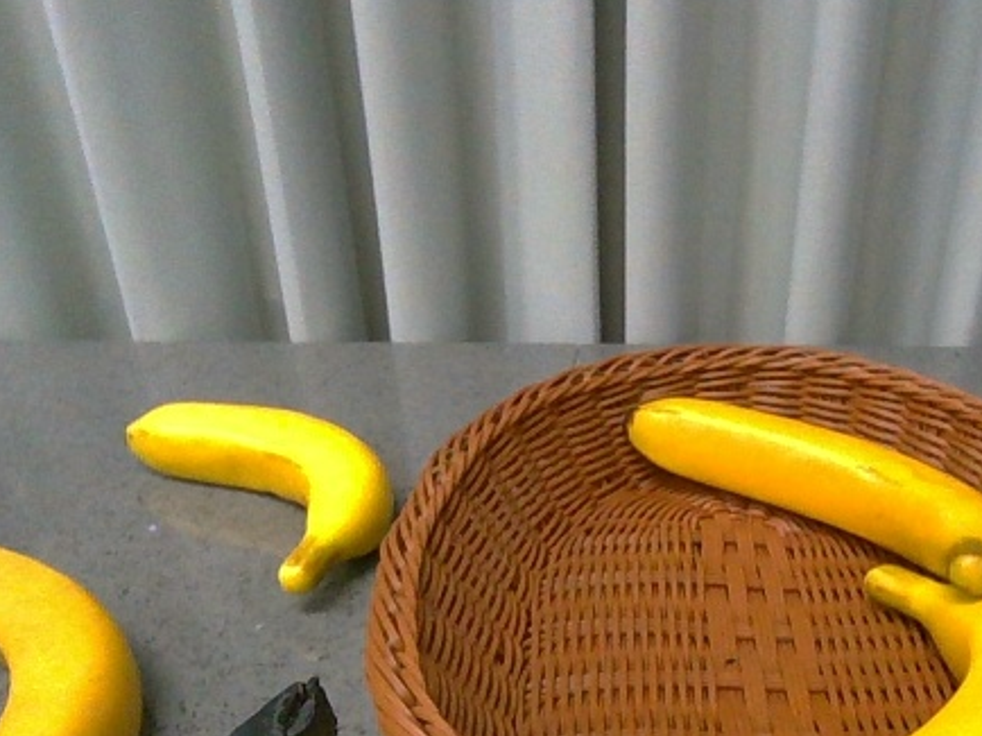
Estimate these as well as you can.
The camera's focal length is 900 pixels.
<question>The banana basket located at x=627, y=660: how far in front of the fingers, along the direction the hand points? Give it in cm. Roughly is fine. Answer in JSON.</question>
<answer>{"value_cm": 18}</answer>
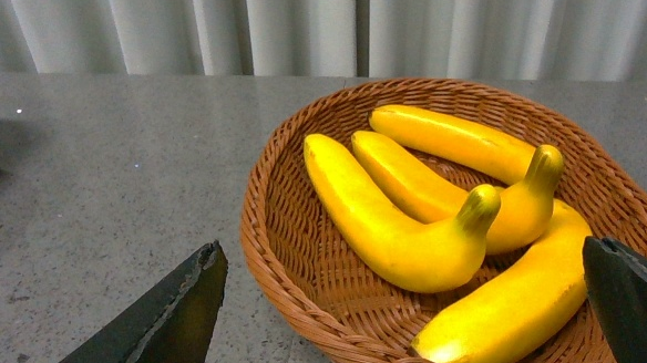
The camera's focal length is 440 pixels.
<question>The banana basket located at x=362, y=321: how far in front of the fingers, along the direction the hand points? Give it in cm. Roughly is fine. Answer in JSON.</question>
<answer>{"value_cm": 10}</answer>
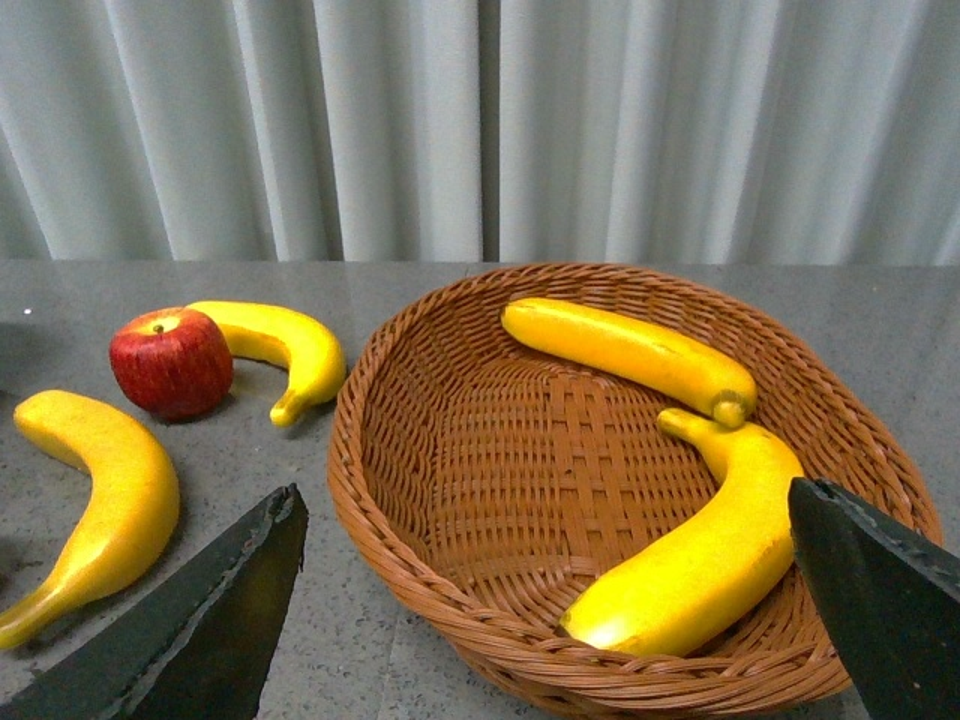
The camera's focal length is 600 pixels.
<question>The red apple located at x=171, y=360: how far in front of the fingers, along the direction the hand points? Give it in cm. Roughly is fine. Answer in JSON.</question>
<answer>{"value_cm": 24}</answer>
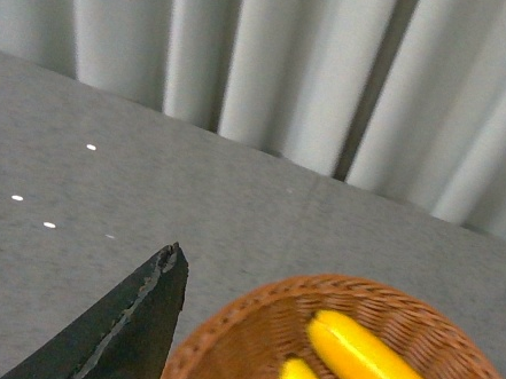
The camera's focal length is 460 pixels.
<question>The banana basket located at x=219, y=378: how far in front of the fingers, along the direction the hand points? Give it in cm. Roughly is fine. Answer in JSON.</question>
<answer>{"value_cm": 12}</answer>
